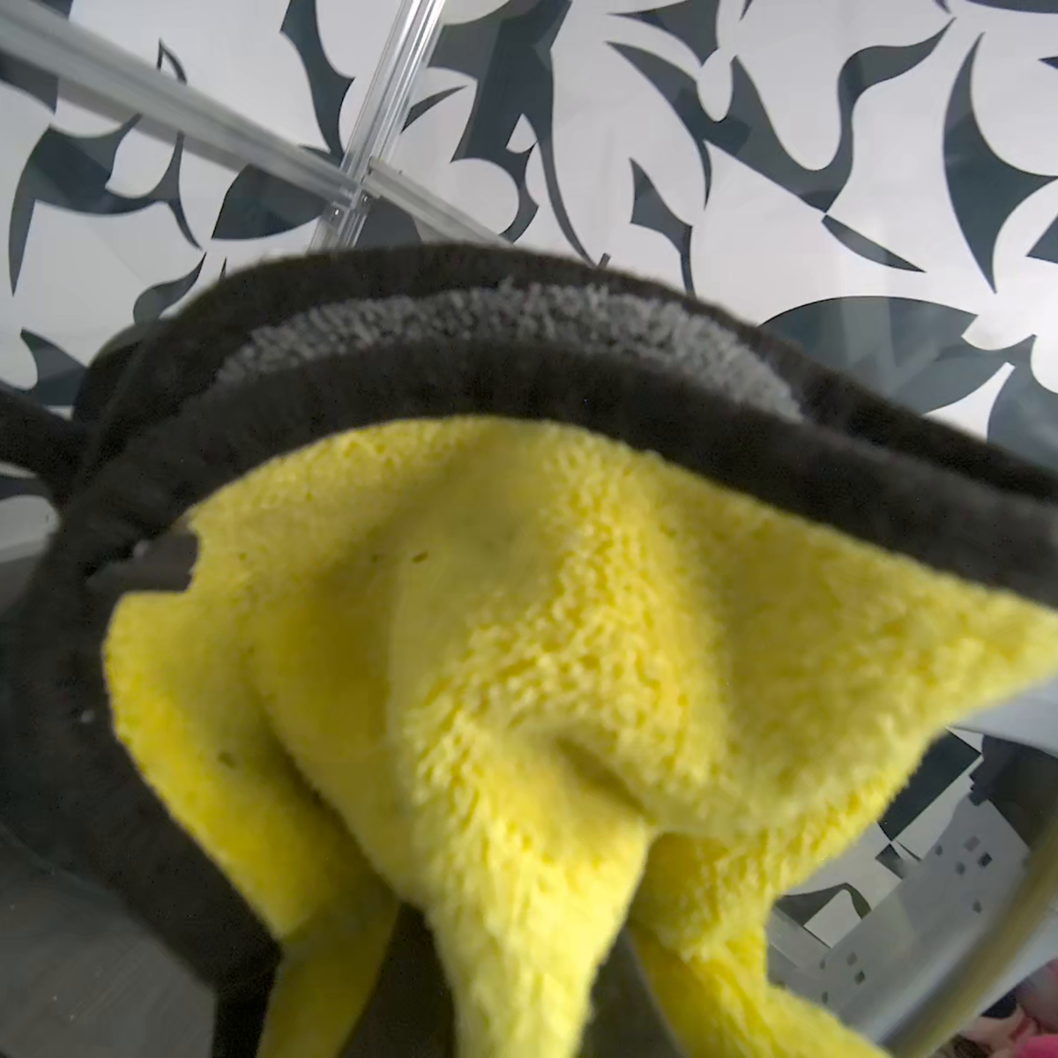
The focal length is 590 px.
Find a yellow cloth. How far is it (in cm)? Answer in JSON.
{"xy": [511, 677], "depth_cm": 5.9}
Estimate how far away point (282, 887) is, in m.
0.08
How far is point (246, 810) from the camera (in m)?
0.08
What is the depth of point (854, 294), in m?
0.58
